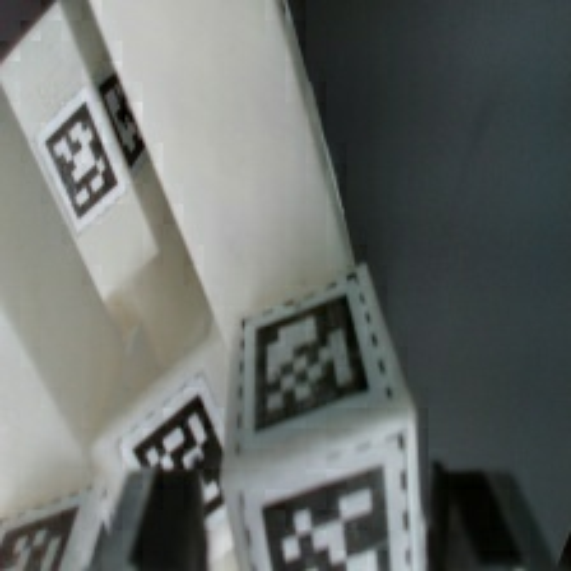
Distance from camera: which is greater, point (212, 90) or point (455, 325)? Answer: Point (455, 325).
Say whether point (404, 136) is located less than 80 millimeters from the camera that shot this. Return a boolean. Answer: False
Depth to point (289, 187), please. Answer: 82 millimeters.
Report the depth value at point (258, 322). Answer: 86 millimeters.
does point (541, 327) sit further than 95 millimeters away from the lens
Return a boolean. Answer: True
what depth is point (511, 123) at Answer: 187 millimeters.
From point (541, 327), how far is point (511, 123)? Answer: 69 millimeters.
